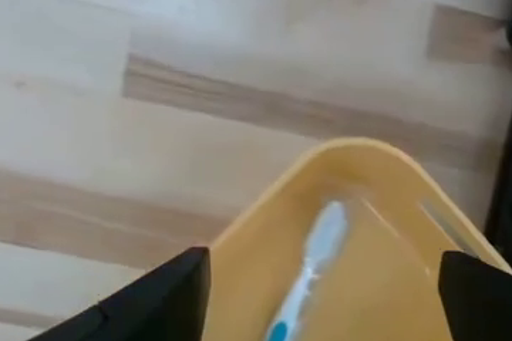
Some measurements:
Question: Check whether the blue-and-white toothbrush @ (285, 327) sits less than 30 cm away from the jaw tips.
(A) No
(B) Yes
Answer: B

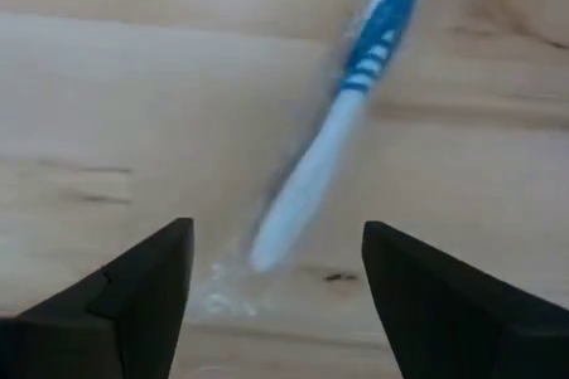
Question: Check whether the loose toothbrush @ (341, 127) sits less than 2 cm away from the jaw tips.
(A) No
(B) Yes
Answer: A

